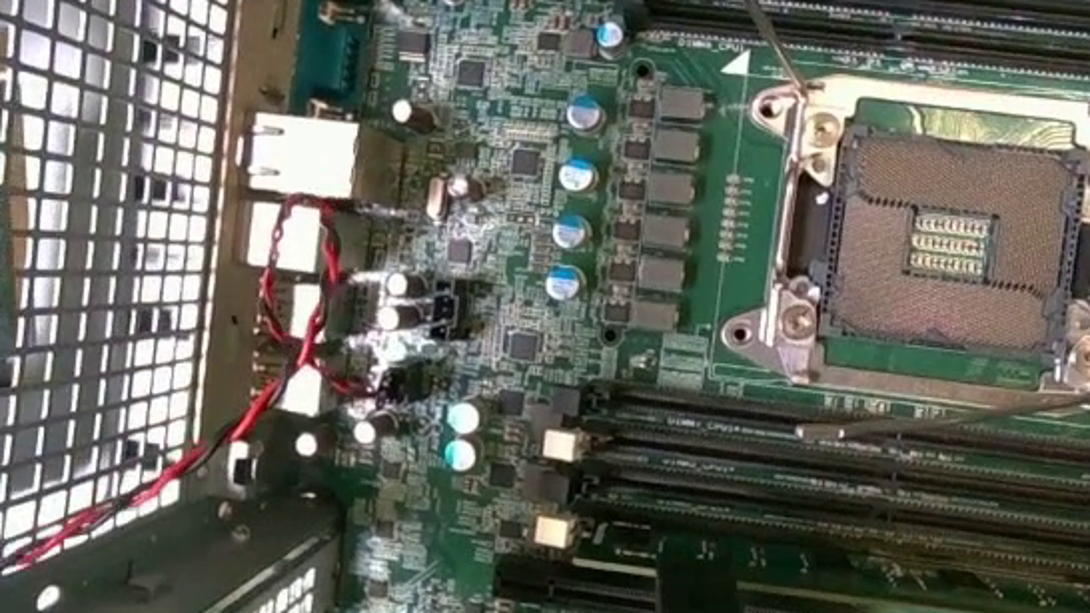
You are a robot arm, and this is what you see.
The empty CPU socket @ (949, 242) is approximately 5.8 cm in width.
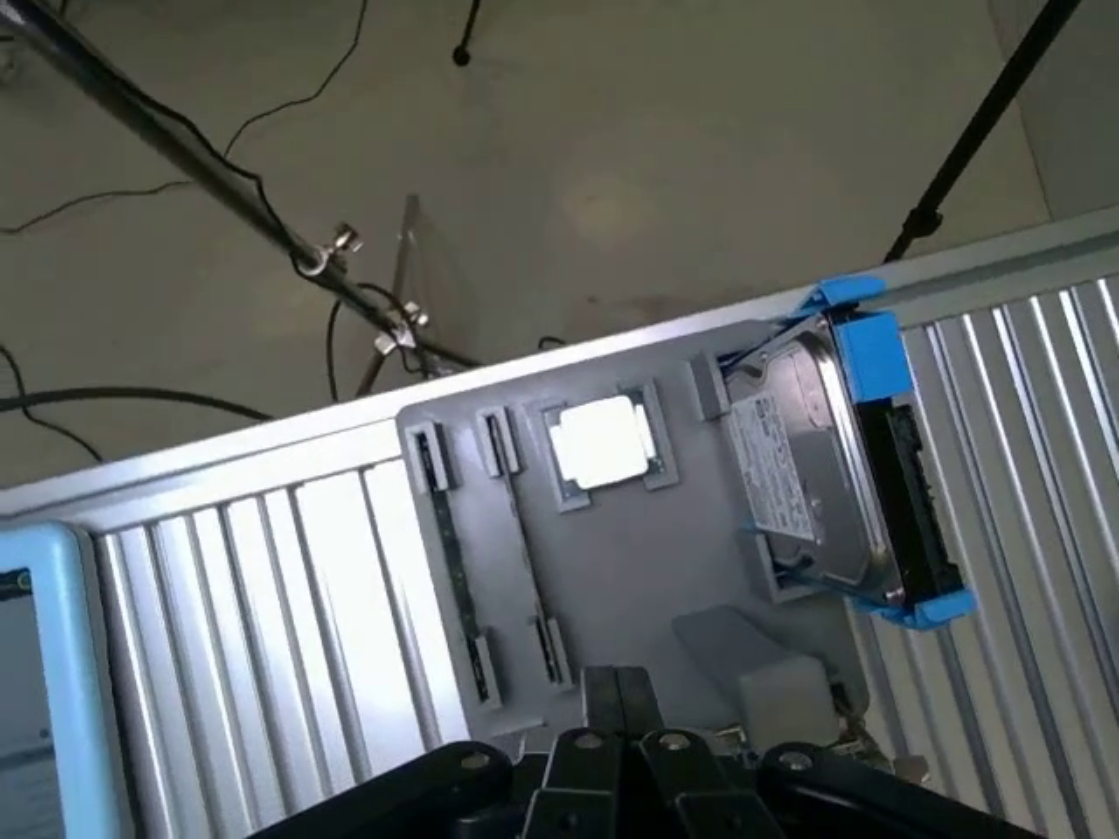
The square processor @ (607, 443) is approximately 5.0 cm in width.
